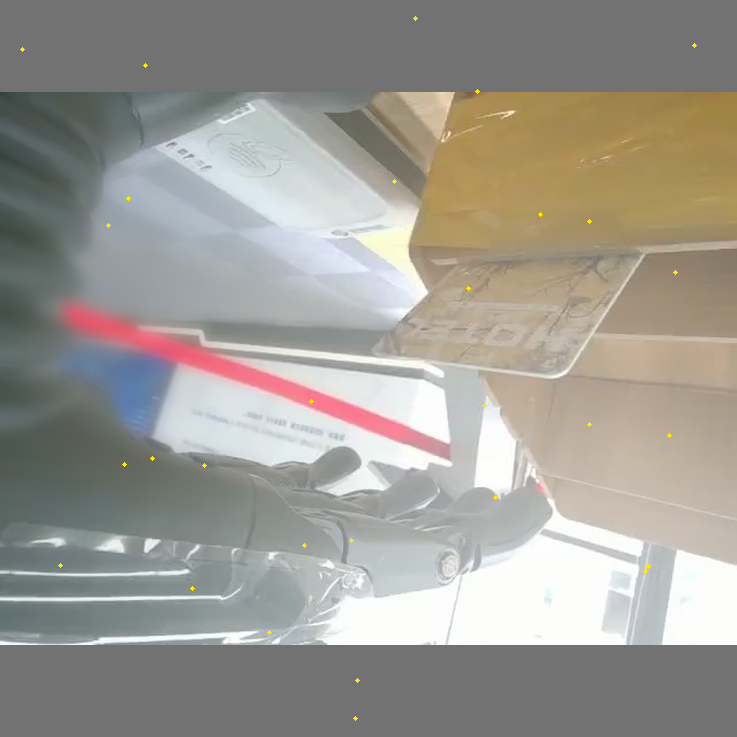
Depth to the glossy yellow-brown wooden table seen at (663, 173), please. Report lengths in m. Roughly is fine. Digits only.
0.11
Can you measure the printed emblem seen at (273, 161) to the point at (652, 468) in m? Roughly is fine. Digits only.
0.20
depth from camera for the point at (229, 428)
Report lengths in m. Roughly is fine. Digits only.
3.98
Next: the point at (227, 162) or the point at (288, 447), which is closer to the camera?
point at (227, 162)
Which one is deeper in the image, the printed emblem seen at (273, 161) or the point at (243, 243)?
point at (243, 243)
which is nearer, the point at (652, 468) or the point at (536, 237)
point at (536, 237)
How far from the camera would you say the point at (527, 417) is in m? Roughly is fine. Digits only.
0.22
